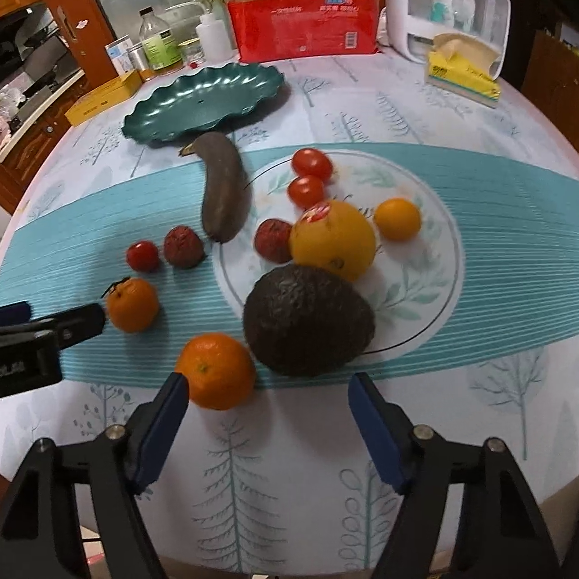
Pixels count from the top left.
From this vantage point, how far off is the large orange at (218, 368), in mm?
I'd estimate 140 millimetres.
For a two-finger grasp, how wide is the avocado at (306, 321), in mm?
Around 61 millimetres, I'd say.
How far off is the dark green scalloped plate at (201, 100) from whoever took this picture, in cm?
Roughly 32.0 centimetres from the viewpoint.
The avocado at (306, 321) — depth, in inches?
Close to 5.0 inches.
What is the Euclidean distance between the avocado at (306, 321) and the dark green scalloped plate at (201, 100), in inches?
Roughly 15.2 inches.
